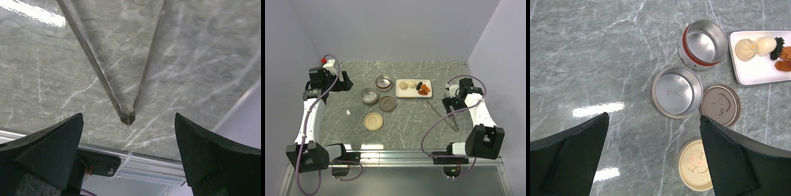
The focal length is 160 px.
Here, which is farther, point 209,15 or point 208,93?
point 208,93

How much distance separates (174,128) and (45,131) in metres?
0.245

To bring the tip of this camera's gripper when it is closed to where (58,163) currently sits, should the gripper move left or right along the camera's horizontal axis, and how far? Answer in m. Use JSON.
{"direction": "left", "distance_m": 0.043}

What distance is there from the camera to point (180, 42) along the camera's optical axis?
206 millimetres

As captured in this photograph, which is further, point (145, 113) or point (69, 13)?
point (145, 113)

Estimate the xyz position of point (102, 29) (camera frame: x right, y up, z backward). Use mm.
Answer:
(-37, 81, -192)

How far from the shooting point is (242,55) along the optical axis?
0.220 m

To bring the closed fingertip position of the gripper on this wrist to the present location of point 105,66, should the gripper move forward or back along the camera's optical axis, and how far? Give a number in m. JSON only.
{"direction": "forward", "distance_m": 0.071}

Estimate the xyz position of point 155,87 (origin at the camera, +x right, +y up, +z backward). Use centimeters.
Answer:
(3.4, 1.5, -24.5)

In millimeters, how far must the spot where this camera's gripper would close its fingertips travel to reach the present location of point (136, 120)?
138

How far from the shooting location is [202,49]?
0.213 m

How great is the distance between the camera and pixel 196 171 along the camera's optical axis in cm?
9.6

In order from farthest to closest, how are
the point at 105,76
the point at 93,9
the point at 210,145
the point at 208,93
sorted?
1. the point at 208,93
2. the point at 105,76
3. the point at 93,9
4. the point at 210,145

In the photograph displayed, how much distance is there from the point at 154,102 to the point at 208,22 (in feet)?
0.437

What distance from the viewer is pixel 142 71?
22.8 centimetres

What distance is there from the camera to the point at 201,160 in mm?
89

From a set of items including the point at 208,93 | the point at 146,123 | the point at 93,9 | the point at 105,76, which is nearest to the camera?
the point at 93,9

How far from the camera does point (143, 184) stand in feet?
1.379

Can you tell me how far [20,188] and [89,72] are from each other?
0.561 feet

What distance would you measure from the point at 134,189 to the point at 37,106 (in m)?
0.340

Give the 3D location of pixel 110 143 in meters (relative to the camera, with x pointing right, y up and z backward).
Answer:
(-0.046, -0.093, -0.319)

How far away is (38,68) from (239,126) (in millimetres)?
355

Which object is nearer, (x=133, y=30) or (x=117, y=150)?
(x=133, y=30)

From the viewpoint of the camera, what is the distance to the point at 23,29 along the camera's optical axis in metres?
0.187

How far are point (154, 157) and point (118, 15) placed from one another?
0.963ft

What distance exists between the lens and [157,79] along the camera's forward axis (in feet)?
0.776

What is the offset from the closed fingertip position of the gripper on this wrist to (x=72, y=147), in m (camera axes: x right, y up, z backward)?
(-0.042, -0.021, 0.025)
